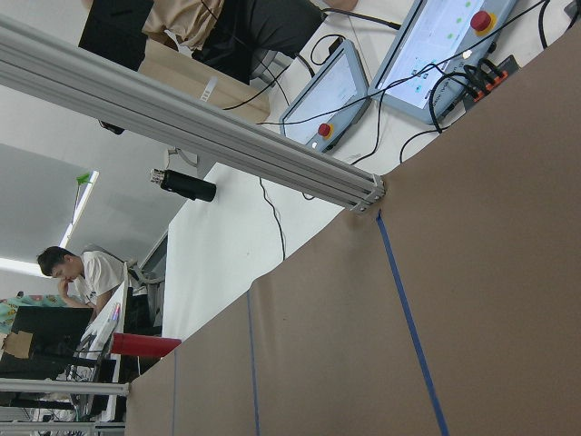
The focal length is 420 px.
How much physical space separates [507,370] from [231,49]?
1389 millimetres

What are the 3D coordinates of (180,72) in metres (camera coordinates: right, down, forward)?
(-0.309, -0.400, 1.164)

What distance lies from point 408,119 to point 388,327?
41.6 cm

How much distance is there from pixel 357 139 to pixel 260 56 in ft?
2.670

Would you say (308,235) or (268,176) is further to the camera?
(308,235)

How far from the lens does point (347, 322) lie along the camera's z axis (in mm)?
655

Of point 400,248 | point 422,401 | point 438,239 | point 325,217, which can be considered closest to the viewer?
point 422,401

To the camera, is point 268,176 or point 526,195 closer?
point 526,195

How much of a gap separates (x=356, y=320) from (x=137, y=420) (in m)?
0.983

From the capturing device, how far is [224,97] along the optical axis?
4.080ft

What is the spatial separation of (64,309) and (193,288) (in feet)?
3.101

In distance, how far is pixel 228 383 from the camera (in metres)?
0.902

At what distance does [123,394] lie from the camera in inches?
55.01

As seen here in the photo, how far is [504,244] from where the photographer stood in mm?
480

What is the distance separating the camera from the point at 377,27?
3.139 feet

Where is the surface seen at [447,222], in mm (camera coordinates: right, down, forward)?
(204, 7, 551)

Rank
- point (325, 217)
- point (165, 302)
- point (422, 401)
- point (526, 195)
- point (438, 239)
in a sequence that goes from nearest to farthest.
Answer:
1. point (526, 195)
2. point (422, 401)
3. point (438, 239)
4. point (325, 217)
5. point (165, 302)

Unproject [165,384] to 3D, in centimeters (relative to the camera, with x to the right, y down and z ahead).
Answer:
(-35.4, 47.2, 117.9)

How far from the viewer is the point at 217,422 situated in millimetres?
902

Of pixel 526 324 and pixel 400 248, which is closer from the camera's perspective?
pixel 526 324

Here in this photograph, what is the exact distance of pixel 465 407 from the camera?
47.0 centimetres

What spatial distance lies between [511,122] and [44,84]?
52.4 centimetres

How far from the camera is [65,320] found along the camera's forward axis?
80.08 inches
